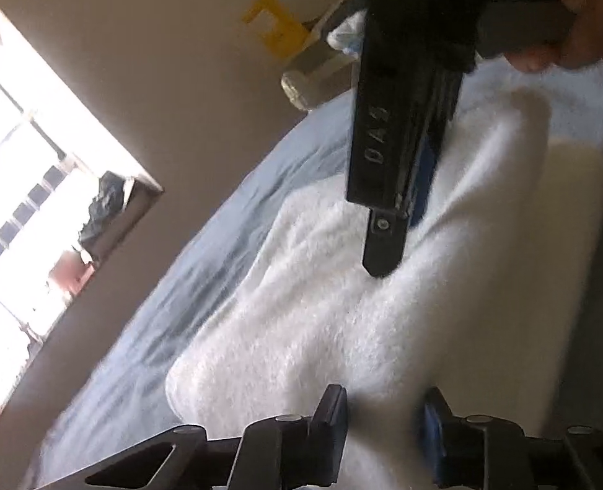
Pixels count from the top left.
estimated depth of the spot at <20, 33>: 1.518 m
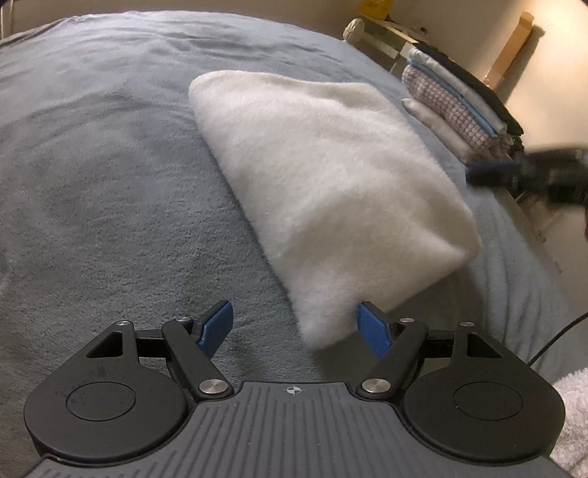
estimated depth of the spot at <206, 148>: 0.248 m
